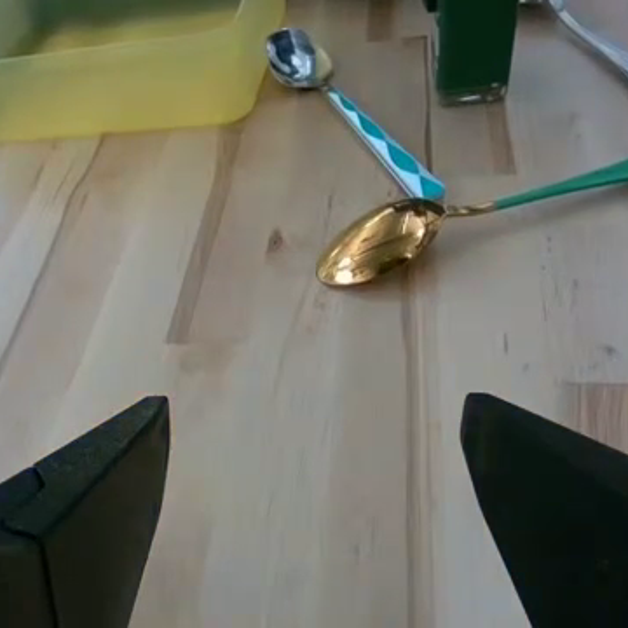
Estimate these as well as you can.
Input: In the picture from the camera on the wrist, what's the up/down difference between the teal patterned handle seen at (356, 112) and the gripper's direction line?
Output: Up 5.7 centimetres.
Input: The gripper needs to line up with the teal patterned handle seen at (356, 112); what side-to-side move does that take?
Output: Right 4.5 centimetres.
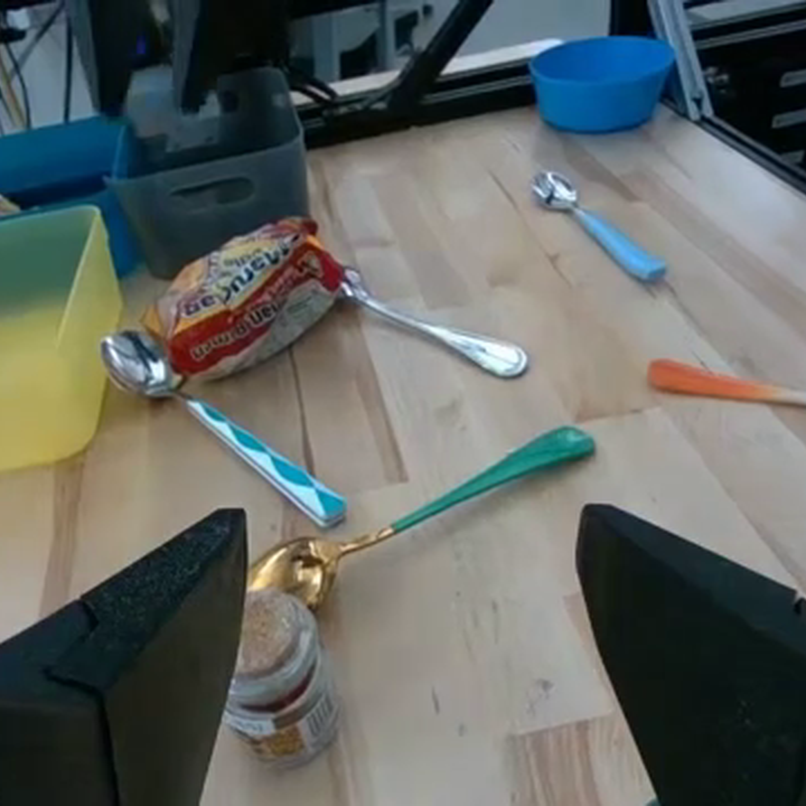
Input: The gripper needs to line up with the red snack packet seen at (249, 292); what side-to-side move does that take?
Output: Left 6.6 centimetres.
